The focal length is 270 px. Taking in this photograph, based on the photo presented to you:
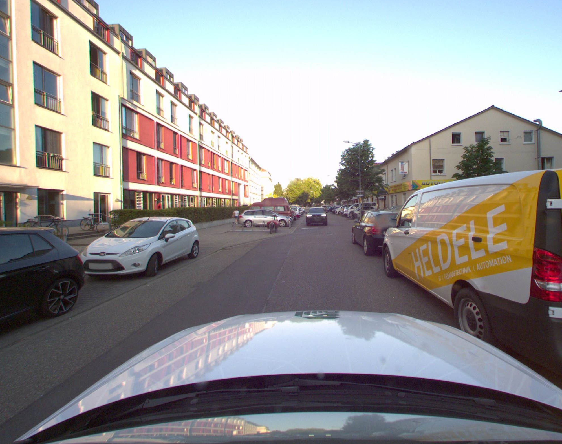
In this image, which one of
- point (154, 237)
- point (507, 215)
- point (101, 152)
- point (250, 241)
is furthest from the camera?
point (101, 152)

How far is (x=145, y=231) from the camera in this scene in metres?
9.24

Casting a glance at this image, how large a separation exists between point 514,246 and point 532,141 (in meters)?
36.1

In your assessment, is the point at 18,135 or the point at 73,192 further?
the point at 73,192

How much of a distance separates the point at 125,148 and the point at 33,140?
766 cm

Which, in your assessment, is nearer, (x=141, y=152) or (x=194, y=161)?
(x=141, y=152)

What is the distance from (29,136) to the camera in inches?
654

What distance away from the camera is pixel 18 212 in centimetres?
1618

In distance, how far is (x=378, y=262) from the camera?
24.4ft

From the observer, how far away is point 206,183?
135 feet

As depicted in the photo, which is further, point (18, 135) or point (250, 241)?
point (18, 135)

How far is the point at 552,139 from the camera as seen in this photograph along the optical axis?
25.9 meters

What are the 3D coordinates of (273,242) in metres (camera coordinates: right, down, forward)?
(-0.30, 0.91, 13.02)

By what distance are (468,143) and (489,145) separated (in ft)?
7.51

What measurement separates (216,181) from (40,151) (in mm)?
28381

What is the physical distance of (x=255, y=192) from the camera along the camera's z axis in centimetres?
7634

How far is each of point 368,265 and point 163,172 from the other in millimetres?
27913

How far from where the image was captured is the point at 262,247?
37.2 ft

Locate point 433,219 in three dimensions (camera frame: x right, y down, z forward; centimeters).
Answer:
(214, -3, 360)

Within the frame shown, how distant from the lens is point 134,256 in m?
7.07

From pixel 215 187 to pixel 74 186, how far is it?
25.7m

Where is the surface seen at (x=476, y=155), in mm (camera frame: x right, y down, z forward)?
(18087, -6007, 22987)

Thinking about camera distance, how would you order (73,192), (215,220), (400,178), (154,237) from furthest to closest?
(400,178) > (215,220) > (73,192) > (154,237)
